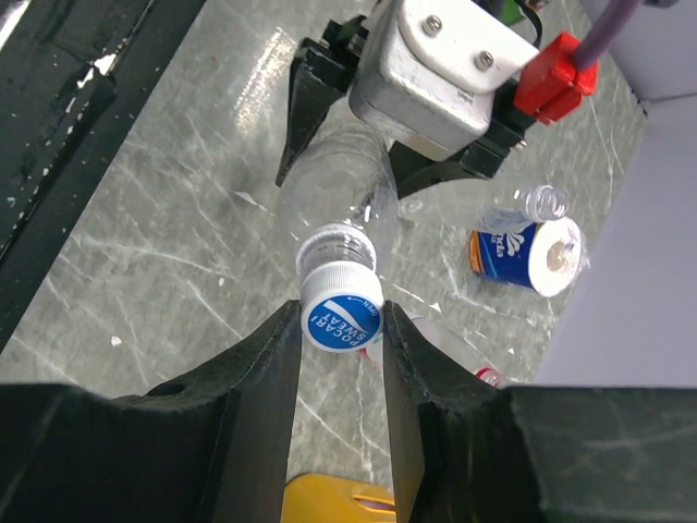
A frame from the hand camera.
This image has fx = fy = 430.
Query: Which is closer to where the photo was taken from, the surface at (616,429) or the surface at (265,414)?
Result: The surface at (616,429)
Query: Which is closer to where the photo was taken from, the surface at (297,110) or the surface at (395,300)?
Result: The surface at (297,110)
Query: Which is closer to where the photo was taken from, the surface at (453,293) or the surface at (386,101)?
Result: The surface at (386,101)
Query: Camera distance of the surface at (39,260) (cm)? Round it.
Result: Approximately 35 cm
